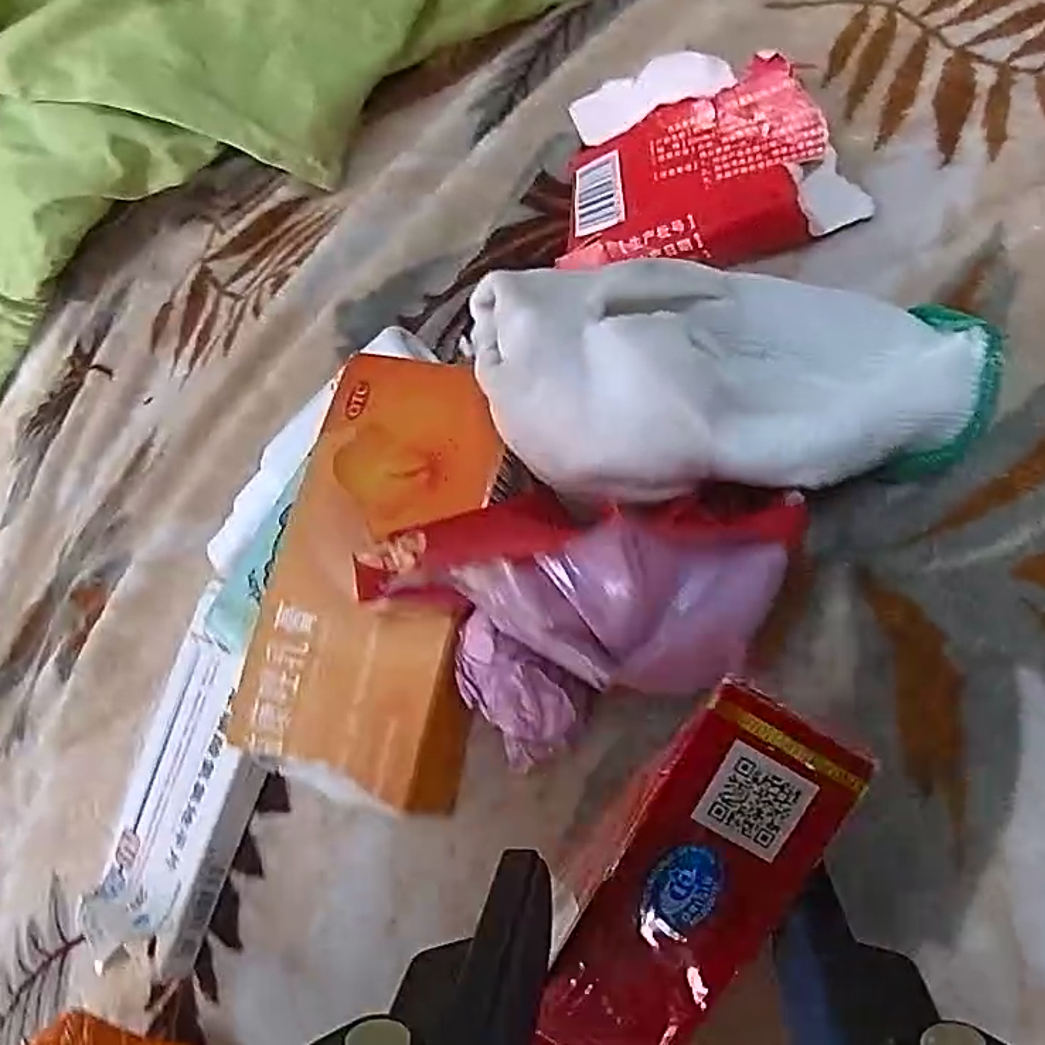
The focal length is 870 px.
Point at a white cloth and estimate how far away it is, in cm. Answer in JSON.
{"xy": [714, 392], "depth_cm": 14.8}
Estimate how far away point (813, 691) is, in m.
0.170
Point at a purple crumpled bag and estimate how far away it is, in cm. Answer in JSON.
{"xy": [629, 605], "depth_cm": 14.9}
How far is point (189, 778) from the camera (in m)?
0.226
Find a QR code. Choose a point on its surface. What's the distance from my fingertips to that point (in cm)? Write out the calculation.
Where the fingertips would meet: at (662, 886), depth ≈ 12.9 cm
QR code: at (755, 802), depth ≈ 11.1 cm
Forward = object depth − fingertip depth = 11.1 − 12.9 = -1.8 cm
Right of the fingertips ≈ 1.2 cm
Down from the fingertips ≈ -1.6 cm
Total distance = √(forward² + right² + down²) = √((-1.8)² + 1.2² + (-1.6)²) = 2.7 cm
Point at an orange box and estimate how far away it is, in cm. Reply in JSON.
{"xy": [360, 619], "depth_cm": 18.3}
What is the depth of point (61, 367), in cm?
43.2
